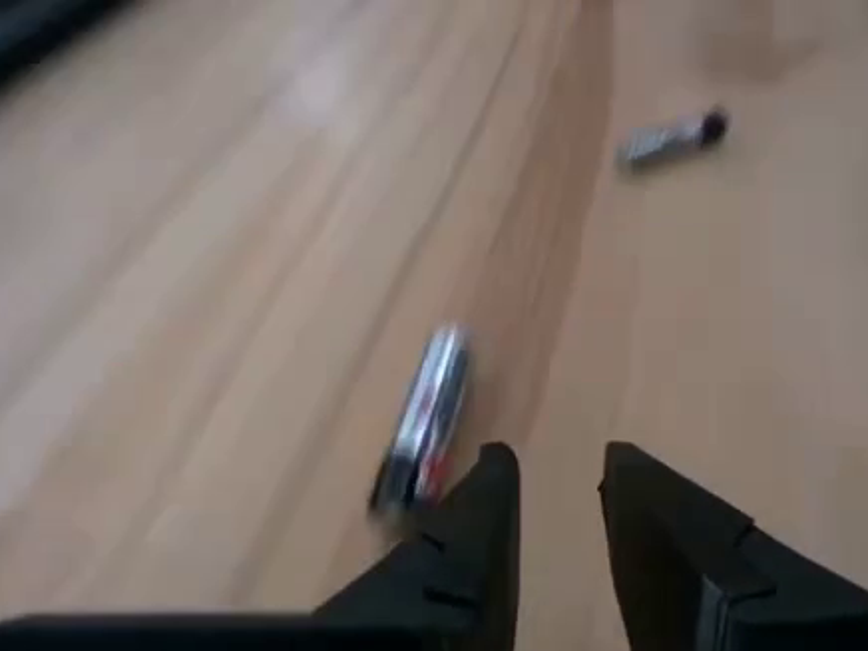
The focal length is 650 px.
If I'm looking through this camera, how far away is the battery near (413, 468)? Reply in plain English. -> I'd say 148 millimeters.
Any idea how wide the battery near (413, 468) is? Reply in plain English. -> I'd say 14 millimeters.
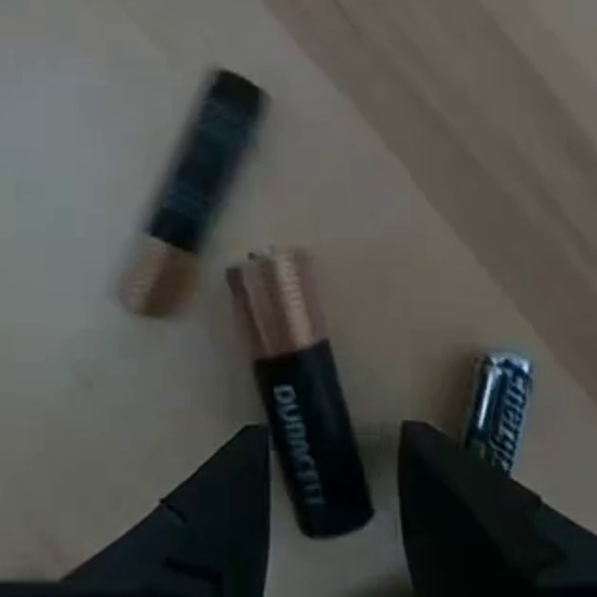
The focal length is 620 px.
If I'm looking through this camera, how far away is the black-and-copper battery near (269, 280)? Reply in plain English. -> I'd say 106 millimeters.
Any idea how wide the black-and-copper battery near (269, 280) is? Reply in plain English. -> I'd say 13 millimeters.
